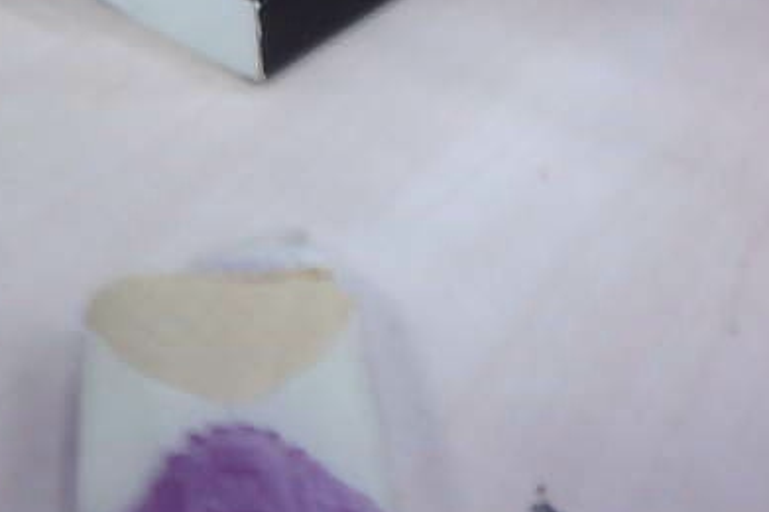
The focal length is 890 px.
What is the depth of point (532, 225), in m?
0.23
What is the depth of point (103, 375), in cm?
15.8
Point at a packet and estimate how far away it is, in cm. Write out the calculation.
Location: (240, 481)
Opposite edges: (75, 453), (386, 453)
Apparent size = 386 - 75 = 311 px
Real size ≈ 5.2 cm
Depth = focal length × real size / apparent size = 890 × 5.2 / 311 = 14.9 cm
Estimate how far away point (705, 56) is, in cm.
29.6
